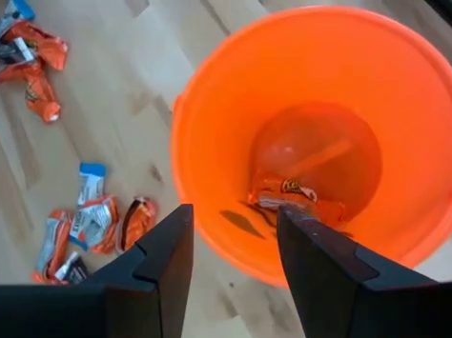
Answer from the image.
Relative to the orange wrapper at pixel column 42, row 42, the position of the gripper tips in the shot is lower.
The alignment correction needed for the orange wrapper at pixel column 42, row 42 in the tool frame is 21.2 cm to the left and 7.0 cm up.
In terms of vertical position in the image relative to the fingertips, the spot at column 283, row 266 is further down.
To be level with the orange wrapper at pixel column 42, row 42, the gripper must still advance 29.4 cm.
